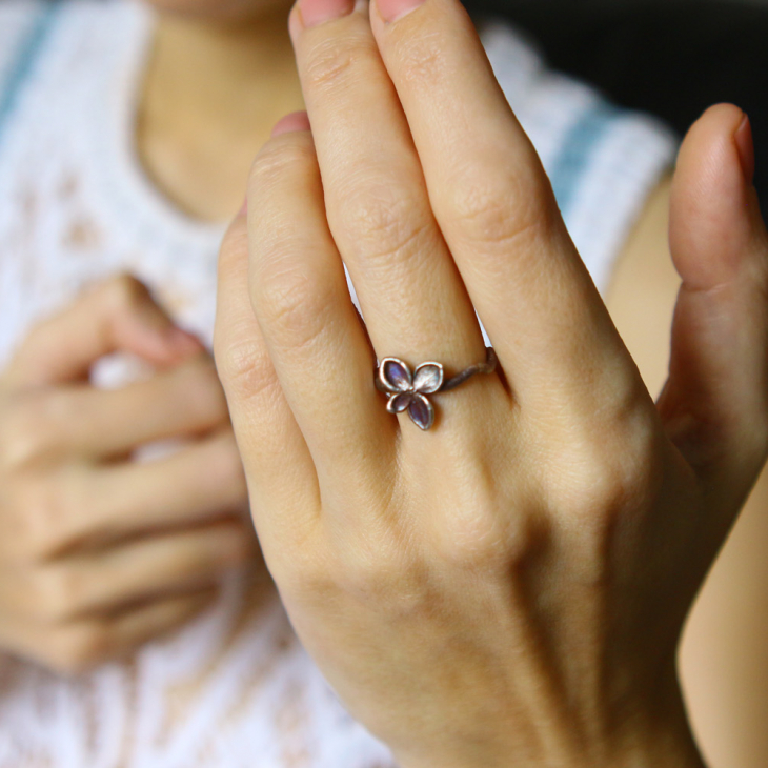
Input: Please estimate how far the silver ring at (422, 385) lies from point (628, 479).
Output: 4.0 cm
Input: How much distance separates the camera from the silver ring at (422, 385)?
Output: 18.4 cm
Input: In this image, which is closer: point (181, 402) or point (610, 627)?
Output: point (610, 627)
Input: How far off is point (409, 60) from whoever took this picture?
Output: 18.5 cm
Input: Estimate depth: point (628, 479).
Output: 19.0 cm
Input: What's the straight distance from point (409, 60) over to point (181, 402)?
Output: 11.4 cm
